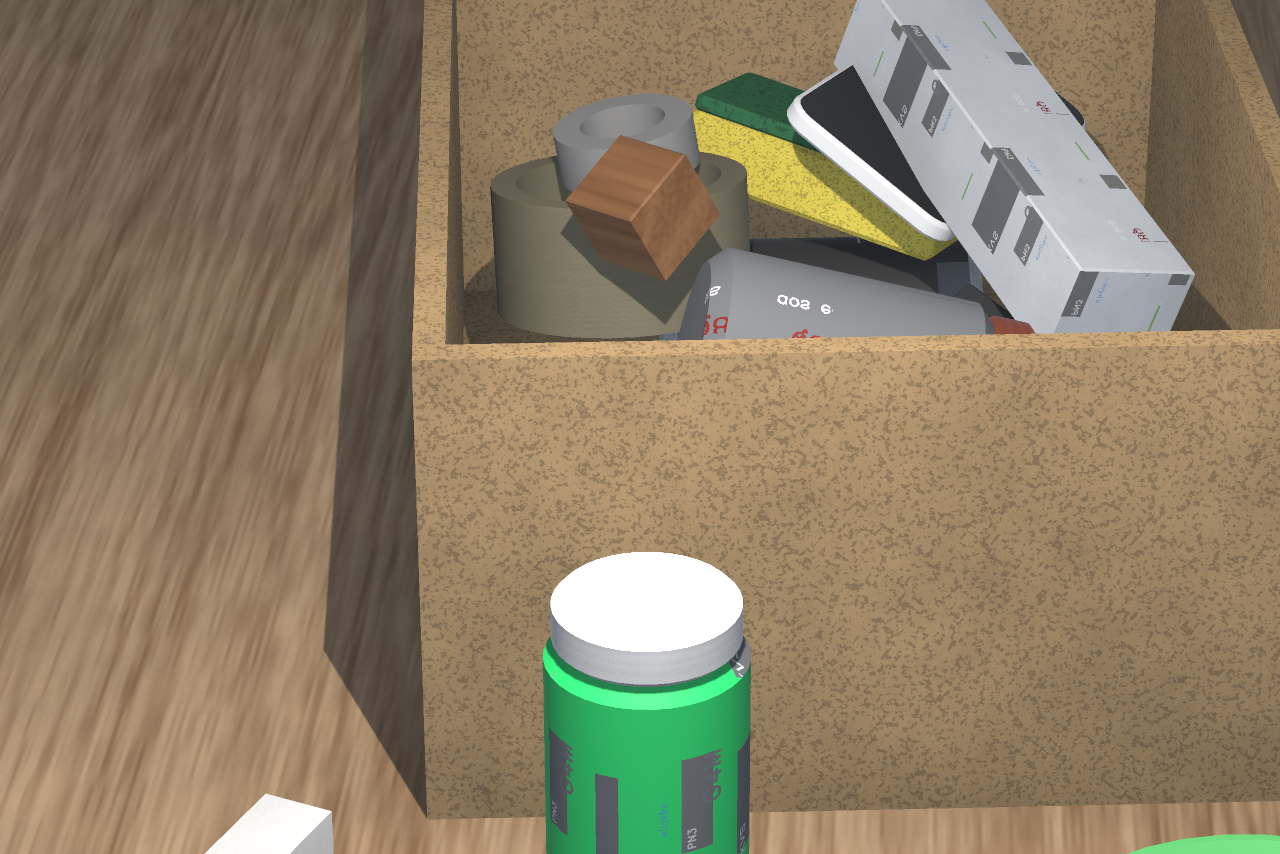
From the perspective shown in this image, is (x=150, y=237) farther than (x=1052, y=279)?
Yes

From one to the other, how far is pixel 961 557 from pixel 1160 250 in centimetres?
17.3

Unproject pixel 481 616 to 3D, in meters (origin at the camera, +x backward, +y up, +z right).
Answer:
(-1.342, -0.061, -0.051)

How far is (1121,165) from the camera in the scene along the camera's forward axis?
170.3cm

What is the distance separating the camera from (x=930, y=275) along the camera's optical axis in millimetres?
1592

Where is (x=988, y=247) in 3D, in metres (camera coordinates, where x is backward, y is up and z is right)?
(-1.477, 0.063, 0.123)

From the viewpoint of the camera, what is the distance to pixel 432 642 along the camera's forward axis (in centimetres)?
134.6

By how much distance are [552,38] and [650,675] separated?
0.519 metres

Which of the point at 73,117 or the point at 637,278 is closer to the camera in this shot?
the point at 637,278

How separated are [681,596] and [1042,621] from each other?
0.173 meters

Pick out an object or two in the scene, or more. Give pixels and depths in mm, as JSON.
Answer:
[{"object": "block", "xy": [643, 207], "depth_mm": 1444}]

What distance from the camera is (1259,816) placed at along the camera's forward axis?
4.517ft

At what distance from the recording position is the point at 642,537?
1330mm

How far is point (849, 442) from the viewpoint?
1316mm

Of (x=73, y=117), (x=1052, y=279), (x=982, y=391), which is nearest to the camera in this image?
(x=982, y=391)

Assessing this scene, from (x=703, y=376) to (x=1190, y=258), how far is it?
352 mm

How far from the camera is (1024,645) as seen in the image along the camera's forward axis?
1.353 meters

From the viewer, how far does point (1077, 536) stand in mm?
1335
